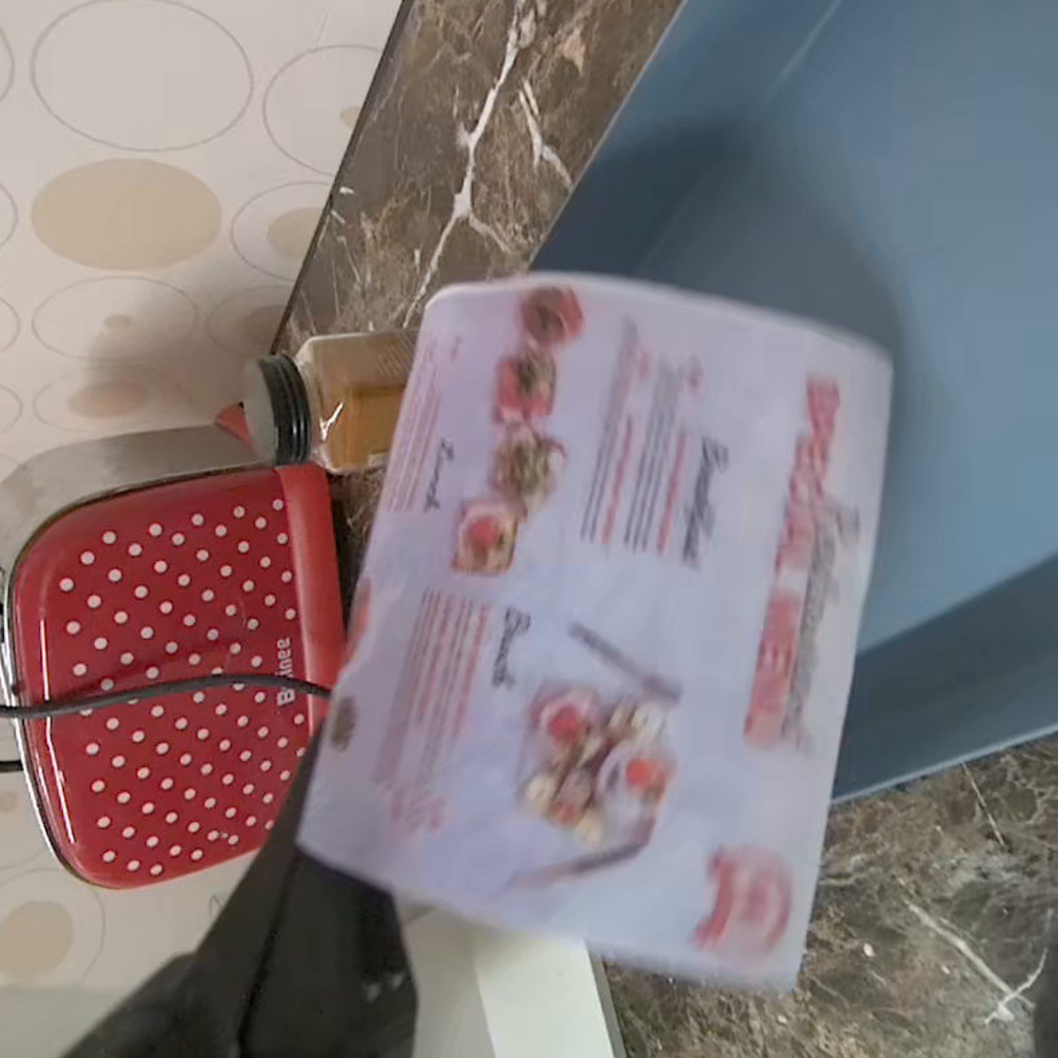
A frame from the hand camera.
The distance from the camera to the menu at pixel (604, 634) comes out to 0.21 meters.
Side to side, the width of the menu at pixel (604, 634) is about 0.13 meters.
